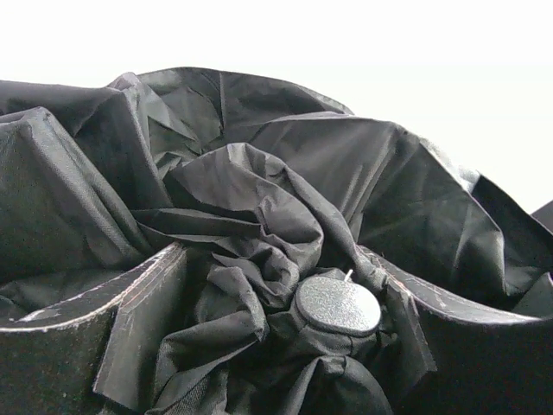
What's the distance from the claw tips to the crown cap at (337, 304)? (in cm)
Looks like 5.3 centimetres.
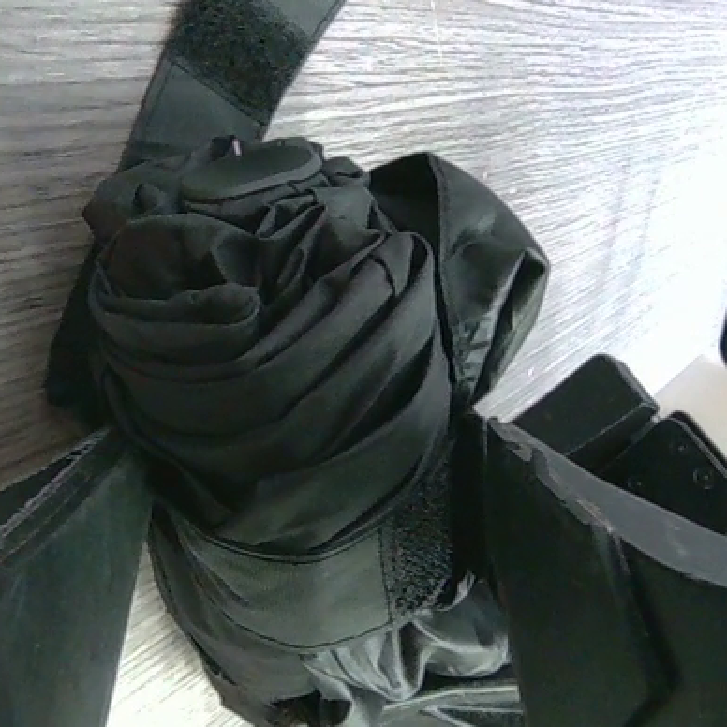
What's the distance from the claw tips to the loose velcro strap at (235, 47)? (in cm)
Looks like 7.7 centimetres.
